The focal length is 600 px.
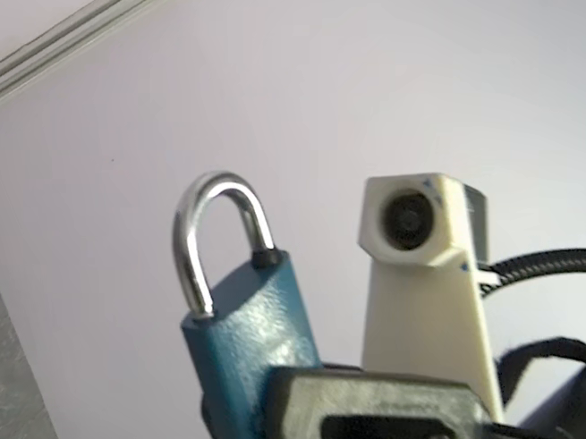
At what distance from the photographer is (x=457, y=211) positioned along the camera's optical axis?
23.7 cm

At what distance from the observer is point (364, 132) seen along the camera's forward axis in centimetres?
80.6

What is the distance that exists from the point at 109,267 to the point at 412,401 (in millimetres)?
630

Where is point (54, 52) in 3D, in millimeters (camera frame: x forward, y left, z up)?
(792, 340, 222)

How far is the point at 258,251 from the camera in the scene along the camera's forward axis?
160mm

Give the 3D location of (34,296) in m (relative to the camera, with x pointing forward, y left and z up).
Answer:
(0.731, 0.332, -0.091)

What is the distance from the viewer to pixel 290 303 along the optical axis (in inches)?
6.40

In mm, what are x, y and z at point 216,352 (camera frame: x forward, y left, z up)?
(142, 19, -28)

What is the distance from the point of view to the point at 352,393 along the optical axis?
0.167 metres

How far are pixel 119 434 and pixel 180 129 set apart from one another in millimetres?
367

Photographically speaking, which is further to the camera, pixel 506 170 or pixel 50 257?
pixel 506 170

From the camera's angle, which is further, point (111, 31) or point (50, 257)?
point (111, 31)

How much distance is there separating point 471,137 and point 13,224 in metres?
0.596

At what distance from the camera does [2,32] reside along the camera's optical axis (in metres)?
0.738

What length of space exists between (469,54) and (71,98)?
535 mm

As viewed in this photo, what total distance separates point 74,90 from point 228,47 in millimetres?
224

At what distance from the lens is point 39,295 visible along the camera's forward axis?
2.405 feet

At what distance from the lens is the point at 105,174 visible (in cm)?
77.7

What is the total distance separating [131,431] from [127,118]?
1.231 ft

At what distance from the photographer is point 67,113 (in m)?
0.792
